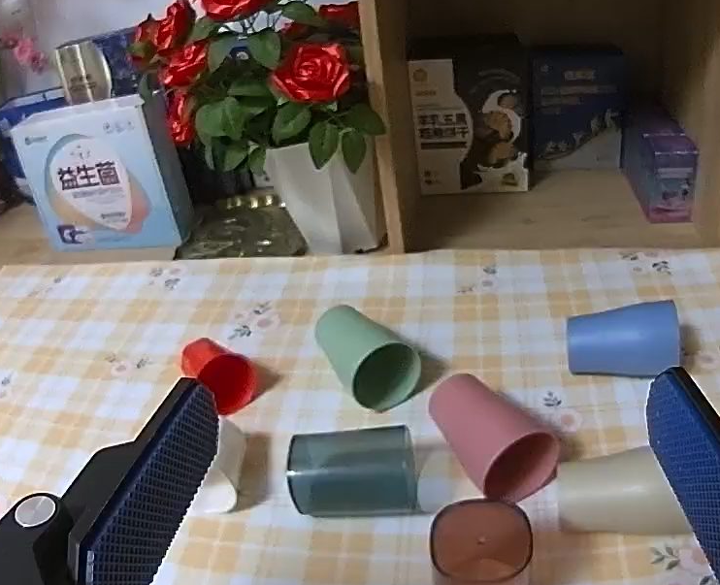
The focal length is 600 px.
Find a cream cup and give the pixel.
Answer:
[617, 495]

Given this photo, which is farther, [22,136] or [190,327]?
[22,136]

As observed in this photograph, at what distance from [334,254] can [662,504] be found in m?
0.521

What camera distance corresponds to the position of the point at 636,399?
0.505 meters

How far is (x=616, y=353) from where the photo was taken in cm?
50.4

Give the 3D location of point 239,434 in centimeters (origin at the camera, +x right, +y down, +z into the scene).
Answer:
(-10.6, 12.3, 50.5)

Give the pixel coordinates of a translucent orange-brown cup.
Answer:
(481, 568)

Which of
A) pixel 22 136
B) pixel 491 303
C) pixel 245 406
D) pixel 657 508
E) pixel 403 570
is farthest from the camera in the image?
pixel 22 136

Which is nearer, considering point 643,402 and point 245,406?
point 643,402

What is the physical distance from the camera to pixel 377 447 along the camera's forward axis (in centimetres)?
43.4

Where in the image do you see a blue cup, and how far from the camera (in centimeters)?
(624, 338), 49.9 centimeters

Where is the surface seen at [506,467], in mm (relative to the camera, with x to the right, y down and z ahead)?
(115, 143, 462)

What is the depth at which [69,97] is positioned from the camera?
35.82 inches

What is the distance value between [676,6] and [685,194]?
277 millimetres

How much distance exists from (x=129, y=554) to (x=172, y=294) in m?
0.706

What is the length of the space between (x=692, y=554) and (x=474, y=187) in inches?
25.75

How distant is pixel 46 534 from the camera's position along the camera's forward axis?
75 millimetres

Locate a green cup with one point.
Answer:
(367, 359)

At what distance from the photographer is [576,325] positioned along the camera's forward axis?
52.5 cm

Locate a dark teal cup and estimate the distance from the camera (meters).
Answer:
[352,471], 0.428 meters

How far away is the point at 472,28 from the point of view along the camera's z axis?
885mm

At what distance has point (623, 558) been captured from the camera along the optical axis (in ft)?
1.254

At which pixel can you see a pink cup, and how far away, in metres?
(496, 439), 0.418 metres
